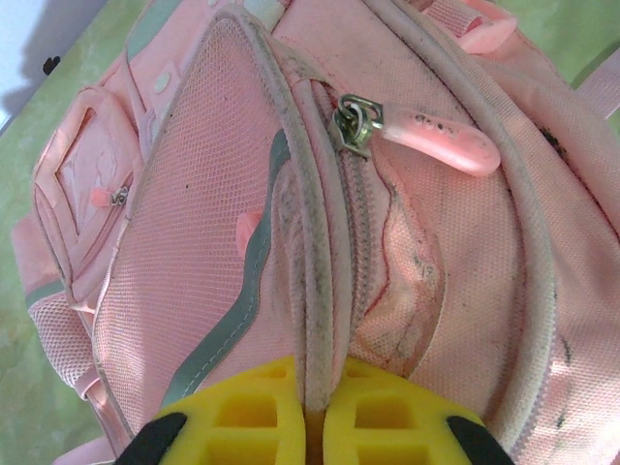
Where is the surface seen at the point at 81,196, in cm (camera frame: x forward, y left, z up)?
(27.6, 16.7, 2.6)

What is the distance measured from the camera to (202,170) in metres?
0.118

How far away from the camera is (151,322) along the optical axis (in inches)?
5.49

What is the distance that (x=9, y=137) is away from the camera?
0.420 m

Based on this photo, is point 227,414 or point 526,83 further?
point 526,83

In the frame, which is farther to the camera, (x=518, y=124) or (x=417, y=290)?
(x=518, y=124)

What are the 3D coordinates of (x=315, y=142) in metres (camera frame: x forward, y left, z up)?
(0.078, -0.001, 0.018)

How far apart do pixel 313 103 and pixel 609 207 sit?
90mm

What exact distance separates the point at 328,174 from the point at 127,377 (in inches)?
5.22

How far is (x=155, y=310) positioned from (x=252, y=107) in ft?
0.271

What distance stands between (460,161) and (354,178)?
0.087ft

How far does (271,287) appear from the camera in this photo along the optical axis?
9.4 centimetres

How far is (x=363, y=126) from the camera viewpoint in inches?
3.14

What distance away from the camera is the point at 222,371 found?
0.367 ft

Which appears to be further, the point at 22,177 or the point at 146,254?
the point at 22,177

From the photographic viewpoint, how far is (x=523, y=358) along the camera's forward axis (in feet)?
0.258

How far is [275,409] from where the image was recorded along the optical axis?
0.067 m

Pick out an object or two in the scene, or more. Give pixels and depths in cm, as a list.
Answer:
- student bag (195, 242): 12.2 cm
